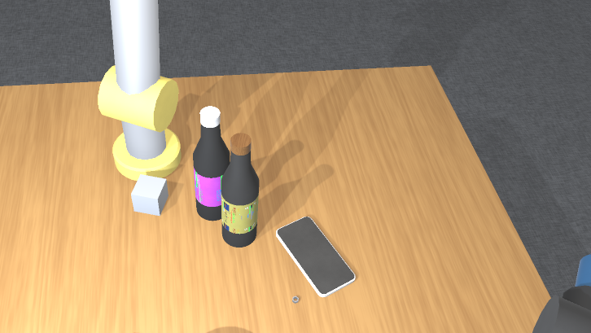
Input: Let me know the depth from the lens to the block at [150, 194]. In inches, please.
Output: 40.2 in
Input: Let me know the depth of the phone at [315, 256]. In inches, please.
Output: 39.7 in
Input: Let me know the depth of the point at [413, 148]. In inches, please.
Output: 47.8 in
